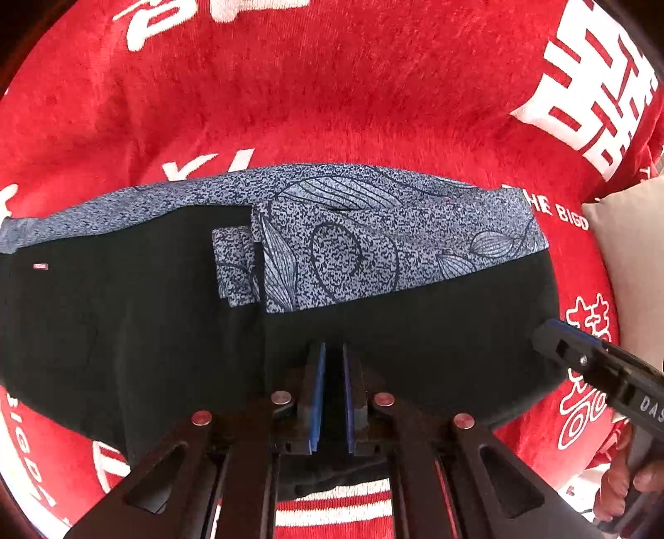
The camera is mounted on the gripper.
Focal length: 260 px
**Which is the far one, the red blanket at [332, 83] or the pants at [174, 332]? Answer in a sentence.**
Measured from the camera, the farther of the red blanket at [332, 83] and the pants at [174, 332] is the red blanket.

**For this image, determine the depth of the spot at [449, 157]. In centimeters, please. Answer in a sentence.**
From the viewpoint of this photo, the spot at [449, 157] is 21.0 centimeters away.

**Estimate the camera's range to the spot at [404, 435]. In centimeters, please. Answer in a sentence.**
In this image, the depth of the spot at [404, 435] is roughly 6.5 centimeters.

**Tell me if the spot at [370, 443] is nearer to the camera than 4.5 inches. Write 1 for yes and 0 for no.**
1

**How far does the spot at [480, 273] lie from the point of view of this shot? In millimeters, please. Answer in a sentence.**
From the viewpoint of this photo, the spot at [480, 273] is 152 millimeters away.

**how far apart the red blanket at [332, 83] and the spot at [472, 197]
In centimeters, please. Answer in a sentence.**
The Euclidean distance from the red blanket at [332, 83] to the spot at [472, 197] measures 13.9 centimeters.

